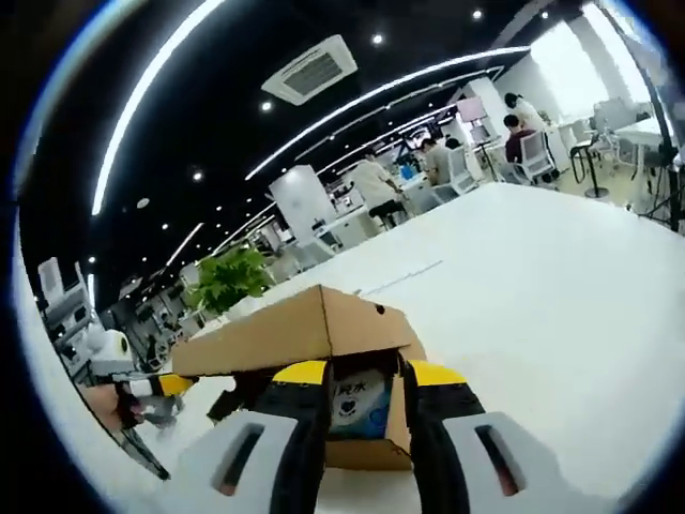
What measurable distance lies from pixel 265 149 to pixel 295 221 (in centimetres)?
230.9

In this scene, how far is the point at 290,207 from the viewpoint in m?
5.462

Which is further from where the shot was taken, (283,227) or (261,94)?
(283,227)

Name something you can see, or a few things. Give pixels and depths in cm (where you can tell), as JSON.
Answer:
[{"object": "lid", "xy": [289, 332], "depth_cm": 12.0}, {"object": "box", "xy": [364, 455]}]

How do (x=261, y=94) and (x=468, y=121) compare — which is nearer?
(x=261, y=94)

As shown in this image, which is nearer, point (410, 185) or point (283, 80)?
point (283, 80)

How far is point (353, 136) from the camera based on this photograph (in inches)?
209.05

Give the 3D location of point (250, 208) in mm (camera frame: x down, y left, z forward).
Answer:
(-1397, 2887, 5369)

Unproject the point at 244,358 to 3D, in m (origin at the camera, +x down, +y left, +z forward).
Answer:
(0.069, 0.082, 0.135)

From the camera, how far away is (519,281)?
1.006 feet

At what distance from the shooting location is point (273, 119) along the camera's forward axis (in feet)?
8.879

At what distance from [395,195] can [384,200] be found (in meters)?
0.161

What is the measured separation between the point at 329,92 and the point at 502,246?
3580 mm

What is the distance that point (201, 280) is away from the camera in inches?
26.30

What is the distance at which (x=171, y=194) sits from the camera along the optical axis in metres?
2.596

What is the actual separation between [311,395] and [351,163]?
6.101m

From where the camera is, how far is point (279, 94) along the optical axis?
1.892 meters

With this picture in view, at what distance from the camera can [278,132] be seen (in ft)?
10.355
